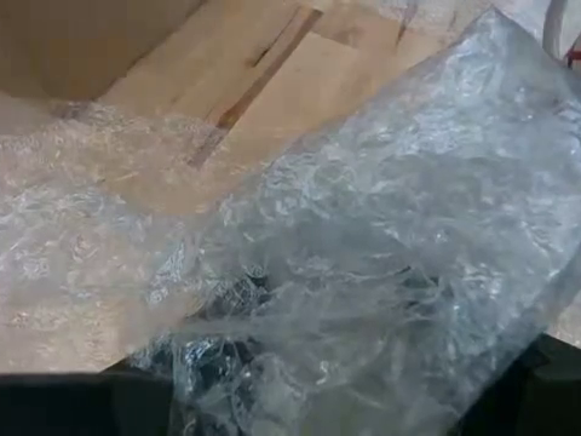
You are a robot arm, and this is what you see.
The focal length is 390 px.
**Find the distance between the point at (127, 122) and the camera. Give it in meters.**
Roughly 0.254 m from the viewpoint.

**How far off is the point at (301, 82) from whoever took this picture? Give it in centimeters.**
Somewhere near 28.0 cm.

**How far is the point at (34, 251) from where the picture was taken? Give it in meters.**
I'd estimate 0.209 m.

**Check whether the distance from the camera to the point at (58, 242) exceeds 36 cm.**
no

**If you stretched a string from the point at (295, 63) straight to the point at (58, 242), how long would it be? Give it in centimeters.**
I'd say 19.5 cm.

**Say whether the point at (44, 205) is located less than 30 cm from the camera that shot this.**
yes

